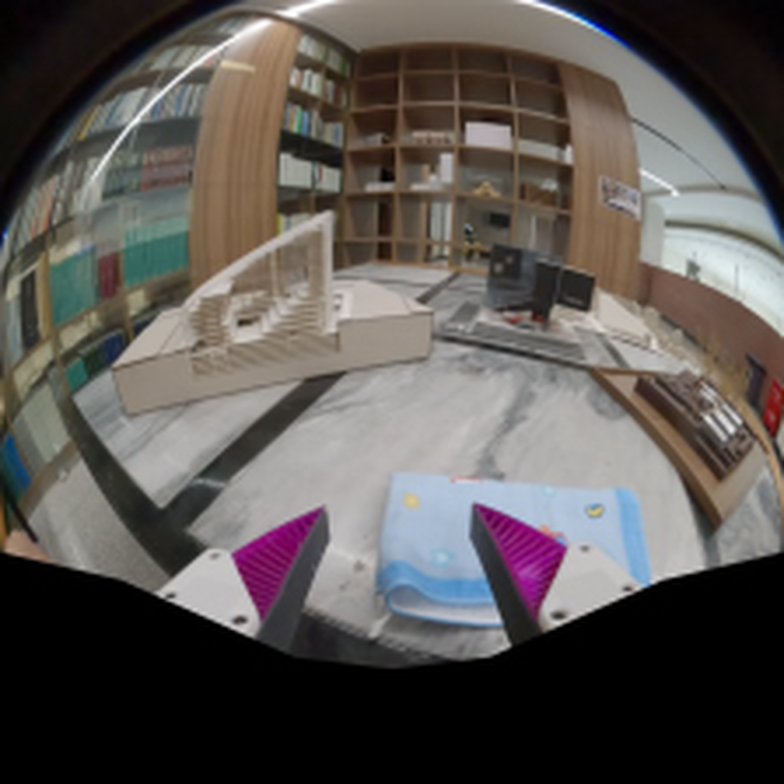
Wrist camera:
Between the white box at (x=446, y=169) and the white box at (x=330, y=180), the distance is one thousand seventy-two millimetres.
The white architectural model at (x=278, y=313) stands two hundred fourteen millimetres high.
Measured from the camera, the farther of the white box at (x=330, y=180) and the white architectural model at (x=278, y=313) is the white box.
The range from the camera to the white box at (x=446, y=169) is two thousand two hundred one millimetres.
